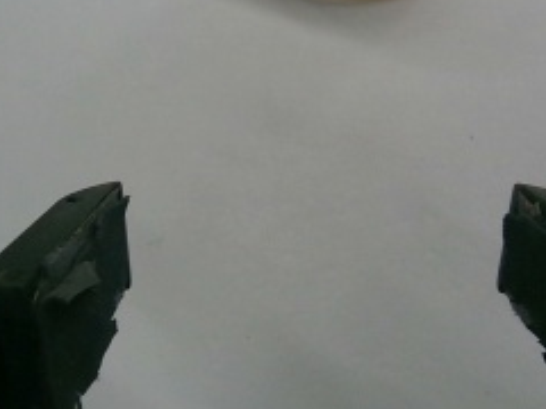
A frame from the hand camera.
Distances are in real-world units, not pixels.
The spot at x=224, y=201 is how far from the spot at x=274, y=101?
My estimate is 55 mm.
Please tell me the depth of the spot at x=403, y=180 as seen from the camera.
196 mm from the camera.
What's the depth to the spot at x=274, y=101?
That's 220 mm.
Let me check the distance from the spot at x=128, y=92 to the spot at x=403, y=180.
It comes to 129 mm.
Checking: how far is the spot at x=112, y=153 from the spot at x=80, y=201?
approx 124 mm
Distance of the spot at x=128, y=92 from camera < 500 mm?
Yep.
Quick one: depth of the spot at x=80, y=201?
91 mm.
